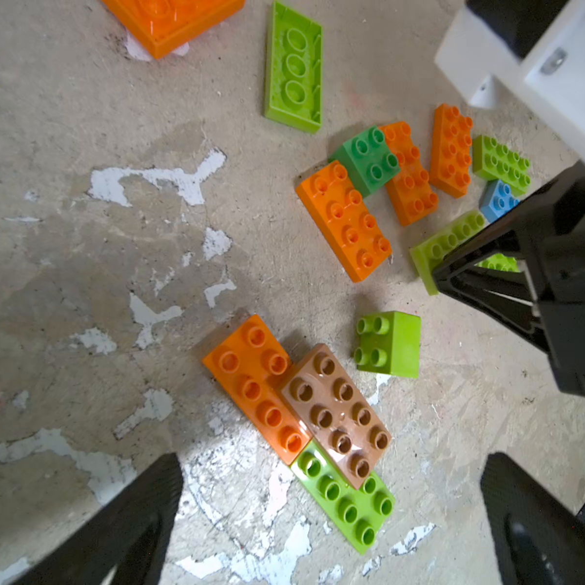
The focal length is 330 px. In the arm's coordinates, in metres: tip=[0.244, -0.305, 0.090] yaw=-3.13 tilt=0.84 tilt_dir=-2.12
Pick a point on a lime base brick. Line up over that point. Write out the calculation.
Lime base brick: at (351, 506)
Going straight down, the gripper lands at: (262, 431)
Error right in the image ≈ 0.047 m
Error up in the image ≈ -0.038 m
Image right, in the arm's axes = (cos(yaw), sin(yaw)) = (cos(-3.13), sin(-3.13)) = (-1.000, -0.012)
Image up, in the arm's axes = (-sin(yaw), cos(yaw)) = (0.012, -1.000)
Move = error right × image right + error up × image up = 0.047 × (-1.000, -0.012) + (-0.038) × (0.012, -1.000) = (-0.047, 0.037) m
Goal = tip + move = (0.244, -0.305) + (-0.047, 0.037) = (0.197, -0.268) m
Length of the move = √((-0.047)² + 0.037²) = 0.060 m
Lined up already (within 0.02 m)? 0.060 ≥ 0.02, so no
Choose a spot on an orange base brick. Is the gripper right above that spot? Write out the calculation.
Orange base brick: at (249, 377)
Going straight down, the gripper lands at: (262, 431)
Error right in the image ≈ -0.009 m
Error up in the image ≈ 0.023 m
Image right, in the arm's axes = (cos(yaw), sin(yaw)) = (cos(-3.13), sin(-3.13)) = (-1.000, -0.012)
Image up, in the arm's axes = (-sin(yaw), cos(yaw)) = (0.012, -1.000)
Move = error right × image right + error up × image up = -0.009 × (-1.000, -0.012) + 0.023 × (0.012, -1.000) = (0.009, -0.023) m
Goal = tip + move = (0.244, -0.305) + (0.009, -0.023) = (0.253, -0.328) m
Length of the move = √(0.009² + (-0.023)²) = 0.025 m
Lined up (within 0.02 m)? 0.025 ≥ 0.02, so no
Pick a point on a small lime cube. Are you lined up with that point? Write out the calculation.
Small lime cube: at (390, 345)
Going straight down, the gripper lands at: (262, 431)
Error right in the image ≈ 0.059 m
Error up in the image ≈ 0.037 m
Image right, in the arm's axes = (cos(yaw), sin(yaw)) = (cos(-3.13), sin(-3.13)) = (-1.000, -0.012)
Image up, in the arm's axes = (-sin(yaw), cos(yaw)) = (0.012, -1.000)
Move = error right × image right + error up × image up = 0.059 × (-1.000, -0.012) + 0.037 × (0.012, -1.000) = (-0.059, -0.038) m
Goal = tip + move = (0.244, -0.305) + (-0.059, -0.038) = (0.185, -0.343) m
Length of the move = √((-0.059)² + (-0.038)²) = 0.070 m
Lined up (within 0.02 m)? 0.070 ≥ 0.02, so no
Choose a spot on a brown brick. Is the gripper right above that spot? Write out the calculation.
Brown brick: at (336, 416)
Going straight down, the gripper lands at: (262, 431)
Error right in the image ≈ 0.034 m
Error up in the image ≈ 0.005 m
Image right, in the arm's axes = (cos(yaw), sin(yaw)) = (cos(-3.13), sin(-3.13)) = (-1.000, -0.012)
Image up, in the arm's axes = (-sin(yaw), cos(yaw)) = (0.012, -1.000)
Move = error right × image right + error up × image up = 0.034 × (-1.000, -0.012) + 0.005 × (0.012, -1.000) = (-0.034, -0.005) m
Goal = tip + move = (0.244, -0.305) + (-0.034, -0.005) = (0.210, -0.310) m
Length of the move = √((-0.034)² + (-0.005)²) = 0.034 m
Lined up (within 0.02 m)? 0.034 ≥ 0.02, so no
